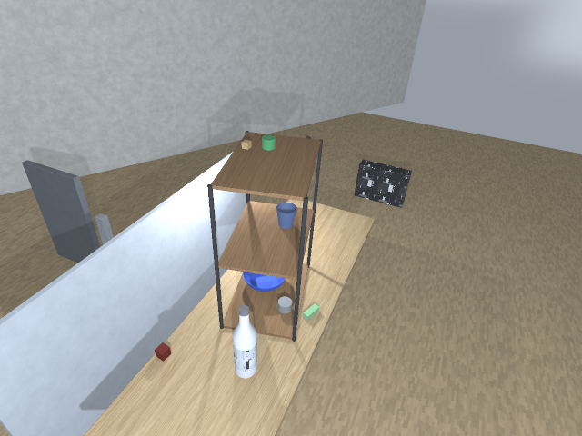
which of the bottle at 245,345 and the cup at 285,218 does the camera see from farther away
=> The cup.
How much farther than the cylinder at 285,304 is pixel 405,395 from the camera?
=> Roughly 0.46 m.
Depth of pixel 339,358 from the viewer?
=> Roughly 2.12 m.
For my depth test, please say which of pixel 272,157 and pixel 97,360 is the farther object.
=> Pixel 97,360.
What's the range from the camera to pixel 281,318?
=> Roughly 1.49 m.
how far is it the cup at 285,218 to the bottle at 245,345
=> Roughly 0.48 m.
What's the distance from my viewpoint to pixel 304,280?
=> Roughly 1.67 m.
how far away is pixel 416,276 from the camera in this shot
=> Roughly 2.70 m.
